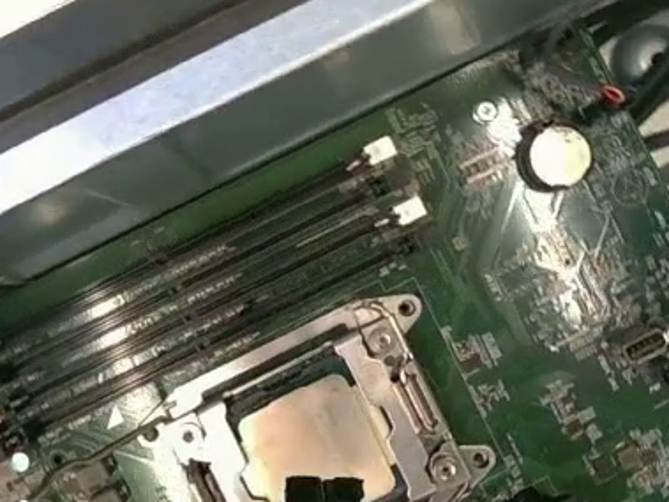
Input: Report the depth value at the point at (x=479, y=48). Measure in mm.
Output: 229 mm
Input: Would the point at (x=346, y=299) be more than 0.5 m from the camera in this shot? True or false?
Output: false
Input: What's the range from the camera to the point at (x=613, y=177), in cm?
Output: 23.9 cm
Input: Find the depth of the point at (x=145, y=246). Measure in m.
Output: 0.226 m
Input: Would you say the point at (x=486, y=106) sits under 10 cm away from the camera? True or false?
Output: false
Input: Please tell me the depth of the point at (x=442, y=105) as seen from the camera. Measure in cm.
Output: 23.4 cm
